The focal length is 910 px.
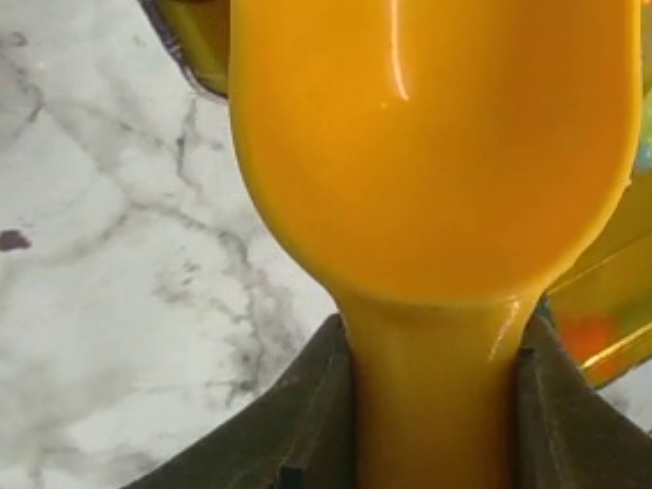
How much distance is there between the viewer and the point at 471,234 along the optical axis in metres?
0.121

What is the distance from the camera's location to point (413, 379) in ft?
0.390

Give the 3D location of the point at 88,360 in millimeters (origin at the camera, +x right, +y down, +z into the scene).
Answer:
(-73, 36, 301)

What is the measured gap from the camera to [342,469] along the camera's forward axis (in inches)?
4.33

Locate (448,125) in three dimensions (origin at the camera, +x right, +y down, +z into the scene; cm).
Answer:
(1.7, -1.7, 12.5)

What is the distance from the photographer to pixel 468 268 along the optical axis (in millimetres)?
118

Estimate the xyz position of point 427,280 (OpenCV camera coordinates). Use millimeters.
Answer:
(13, 5, 118)

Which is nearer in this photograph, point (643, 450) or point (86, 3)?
point (643, 450)

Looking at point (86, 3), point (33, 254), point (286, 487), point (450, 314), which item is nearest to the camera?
point (286, 487)

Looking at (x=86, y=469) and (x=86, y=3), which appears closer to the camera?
(x=86, y=3)

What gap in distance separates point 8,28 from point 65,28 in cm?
1.3

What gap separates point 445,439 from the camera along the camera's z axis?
11.8 centimetres

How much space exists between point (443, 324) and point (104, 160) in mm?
160

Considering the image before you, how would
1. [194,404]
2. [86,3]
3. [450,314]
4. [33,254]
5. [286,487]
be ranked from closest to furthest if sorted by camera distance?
[286,487] < [450,314] < [86,3] < [33,254] < [194,404]

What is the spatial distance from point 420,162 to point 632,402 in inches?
14.35

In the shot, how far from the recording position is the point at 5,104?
23.7 cm

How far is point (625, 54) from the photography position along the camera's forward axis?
0.124m

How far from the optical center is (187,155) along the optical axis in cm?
26.4

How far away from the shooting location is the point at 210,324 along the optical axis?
0.309 metres

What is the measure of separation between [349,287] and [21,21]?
14.0cm

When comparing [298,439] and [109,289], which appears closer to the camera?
[298,439]

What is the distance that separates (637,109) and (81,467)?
0.261 m

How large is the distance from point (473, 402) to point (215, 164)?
165 mm
